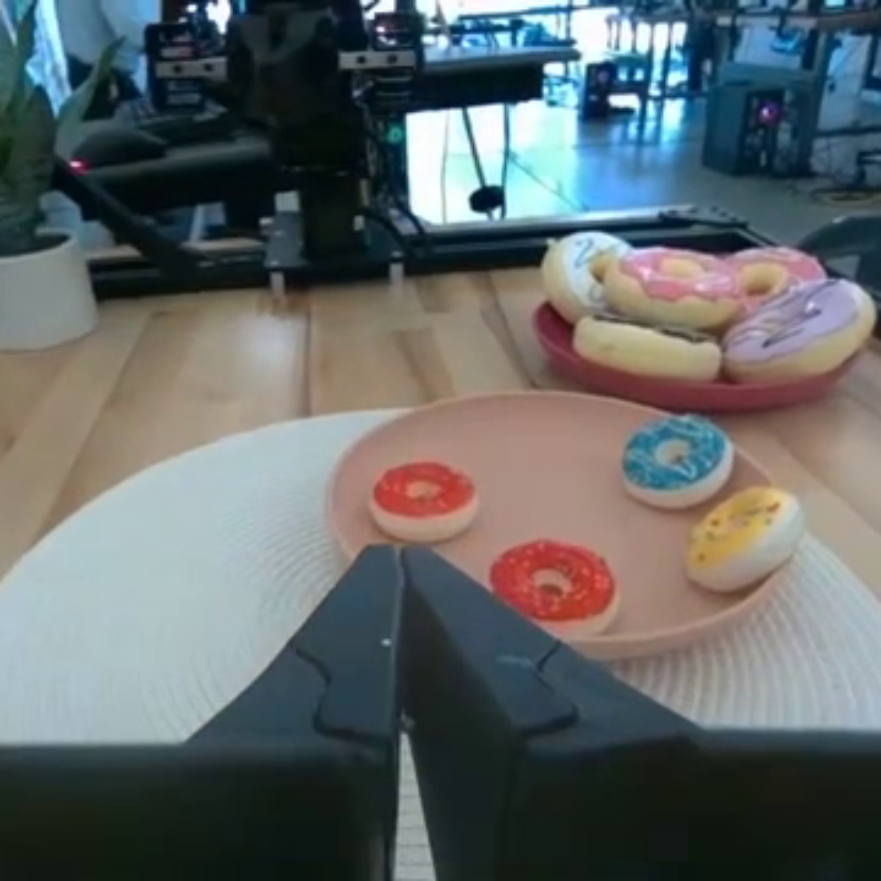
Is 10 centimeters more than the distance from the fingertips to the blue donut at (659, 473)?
no
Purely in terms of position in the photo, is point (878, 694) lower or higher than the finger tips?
lower
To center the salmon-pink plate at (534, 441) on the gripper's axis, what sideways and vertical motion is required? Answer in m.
right by 0.095 meters and down by 0.087 meters
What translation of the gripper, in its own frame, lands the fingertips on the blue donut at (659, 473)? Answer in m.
right by 0.137 meters, down by 0.081 meters and forward by 0.237 meters
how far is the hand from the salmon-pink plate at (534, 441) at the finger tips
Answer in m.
0.323 meters
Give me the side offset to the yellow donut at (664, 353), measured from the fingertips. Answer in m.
right by 0.171 meters
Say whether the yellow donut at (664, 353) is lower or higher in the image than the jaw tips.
higher
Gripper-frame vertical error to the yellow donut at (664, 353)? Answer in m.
down by 0.048 meters
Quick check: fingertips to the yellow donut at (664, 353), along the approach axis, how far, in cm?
33.0 centimeters
